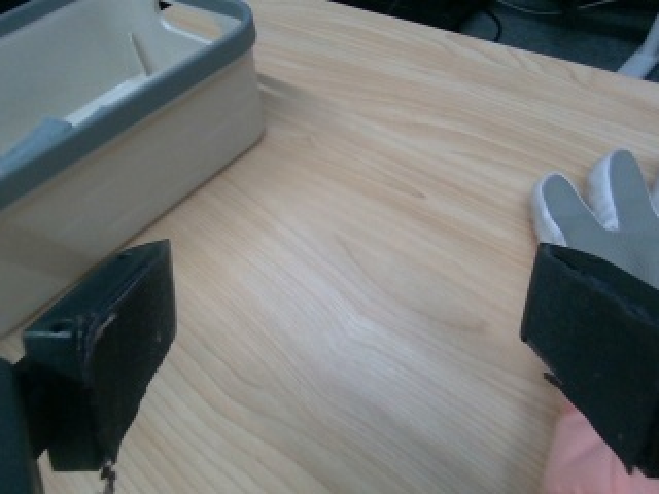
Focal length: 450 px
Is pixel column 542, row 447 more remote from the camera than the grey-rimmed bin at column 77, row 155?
No
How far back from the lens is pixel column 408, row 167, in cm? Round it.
Around 30 centimetres.
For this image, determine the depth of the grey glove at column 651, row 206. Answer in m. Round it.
Depth: 0.23 metres.
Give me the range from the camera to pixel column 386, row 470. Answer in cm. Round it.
19 centimetres or so.
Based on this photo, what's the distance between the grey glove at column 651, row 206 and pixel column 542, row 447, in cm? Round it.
About 13 centimetres apart.
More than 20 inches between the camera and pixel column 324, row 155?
No
